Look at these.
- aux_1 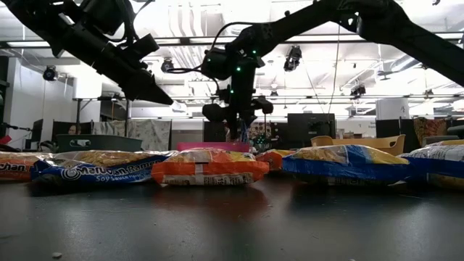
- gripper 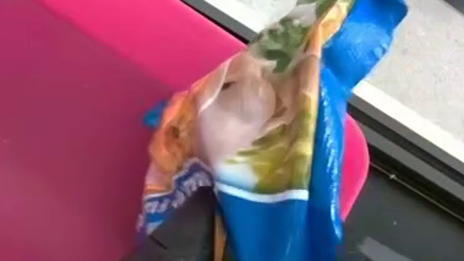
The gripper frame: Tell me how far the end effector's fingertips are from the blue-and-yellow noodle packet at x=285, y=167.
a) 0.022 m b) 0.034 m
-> b)
